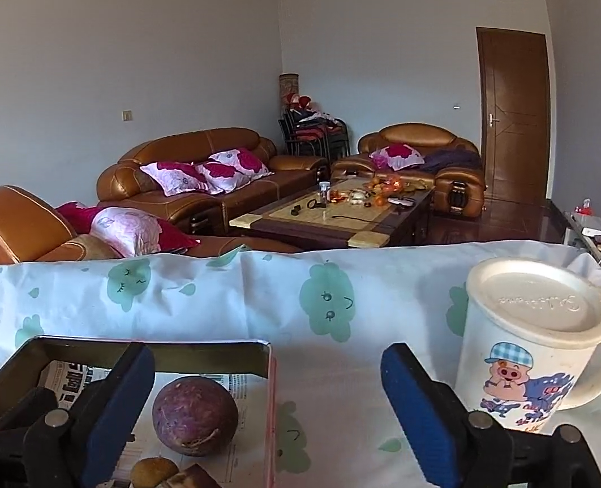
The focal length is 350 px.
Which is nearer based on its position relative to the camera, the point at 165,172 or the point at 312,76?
the point at 165,172

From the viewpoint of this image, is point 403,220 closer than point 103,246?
No

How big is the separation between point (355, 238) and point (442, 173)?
6.550ft

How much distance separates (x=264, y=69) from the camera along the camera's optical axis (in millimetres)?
4014

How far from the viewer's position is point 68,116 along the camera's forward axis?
6.627ft

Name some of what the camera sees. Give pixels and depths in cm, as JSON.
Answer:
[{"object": "white lidded pig mug", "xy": [534, 345], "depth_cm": 13.3}, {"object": "purple fruit", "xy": [196, 416], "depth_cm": 15.9}]

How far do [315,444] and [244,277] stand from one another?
14.8 cm

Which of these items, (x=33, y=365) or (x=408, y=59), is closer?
(x=33, y=365)

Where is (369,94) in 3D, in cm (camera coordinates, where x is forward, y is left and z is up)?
(399.1, -88.3, 184.8)

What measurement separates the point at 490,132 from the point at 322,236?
3.265m

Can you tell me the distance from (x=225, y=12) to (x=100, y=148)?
87.84 inches

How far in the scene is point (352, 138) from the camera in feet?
13.995

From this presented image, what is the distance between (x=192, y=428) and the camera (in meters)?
0.156

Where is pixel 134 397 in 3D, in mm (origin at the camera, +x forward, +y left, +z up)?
(88, 48, -46)

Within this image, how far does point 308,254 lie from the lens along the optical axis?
0.997 feet

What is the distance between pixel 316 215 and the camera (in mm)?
1734

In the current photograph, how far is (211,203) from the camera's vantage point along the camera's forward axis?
7.268 feet

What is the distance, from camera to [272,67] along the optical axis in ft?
13.604
